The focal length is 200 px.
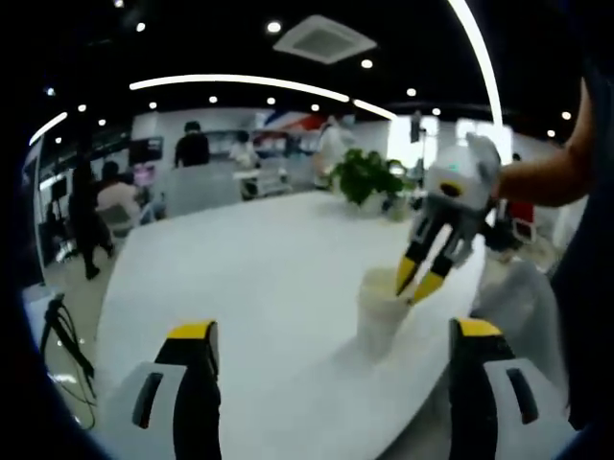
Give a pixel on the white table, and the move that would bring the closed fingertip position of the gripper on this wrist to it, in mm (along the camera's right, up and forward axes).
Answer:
(240, 278), offset (-202, -49, 314)

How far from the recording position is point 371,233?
0.734m

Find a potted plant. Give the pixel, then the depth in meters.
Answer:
[369,176], 0.827 meters

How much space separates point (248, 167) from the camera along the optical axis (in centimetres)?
400.4

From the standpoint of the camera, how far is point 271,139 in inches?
195.40

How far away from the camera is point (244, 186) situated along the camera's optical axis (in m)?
2.756

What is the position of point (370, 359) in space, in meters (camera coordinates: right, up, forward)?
(0.063, -0.183, 0.257)

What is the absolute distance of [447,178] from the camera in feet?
0.542

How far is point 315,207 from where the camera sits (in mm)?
1054

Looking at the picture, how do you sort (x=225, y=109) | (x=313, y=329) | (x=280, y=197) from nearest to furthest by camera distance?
1. (x=313, y=329)
2. (x=280, y=197)
3. (x=225, y=109)

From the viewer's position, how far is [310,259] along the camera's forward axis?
54.6 centimetres

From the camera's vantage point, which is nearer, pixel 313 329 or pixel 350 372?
pixel 350 372

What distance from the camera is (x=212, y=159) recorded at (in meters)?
4.149

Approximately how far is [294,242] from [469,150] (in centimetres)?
55.1

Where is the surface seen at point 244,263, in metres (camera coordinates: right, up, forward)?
(-0.221, -0.072, 0.505)

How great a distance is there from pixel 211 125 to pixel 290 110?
7.487ft

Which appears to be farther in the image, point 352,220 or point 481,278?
point 352,220

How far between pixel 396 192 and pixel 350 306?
640mm

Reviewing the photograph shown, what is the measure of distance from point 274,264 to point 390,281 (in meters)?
0.326
